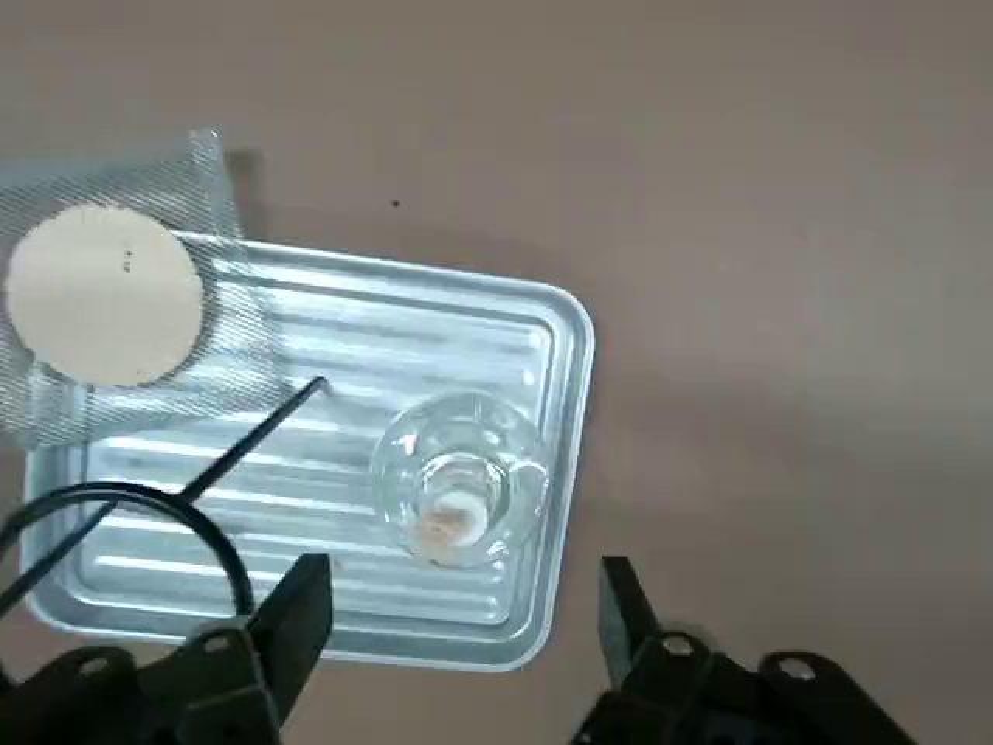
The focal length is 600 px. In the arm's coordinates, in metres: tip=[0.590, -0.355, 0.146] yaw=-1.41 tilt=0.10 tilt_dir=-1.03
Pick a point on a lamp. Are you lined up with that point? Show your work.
Lamp: at (453, 489)
Where the gripper would land: (463, 511)
Gap right in the image ≈ -0.003 m
Gap up in the image ≈ 0.005 m
Image right, in the arm's axes = (cos(yaw), sin(yaw)) = (cos(-1.41), sin(-1.41)) = (0.160, -0.987)
Image up, in the arm's axes = (-sin(yaw), cos(yaw)) = (0.987, 0.160)
Move = gap right × image right + gap up × image up = -0.003 × (0.160, -0.987) + 0.005 × (0.987, 0.160) = (0.004, 0.004) m
Target = tip + move = (0.590, -0.355) + (0.004, 0.004) = (0.594, -0.351) m
Length of the move = √(0.004² + 0.004²) = 0.006 m
Lined up (within 0.02 m)? 0.006 < 0.02, so yes
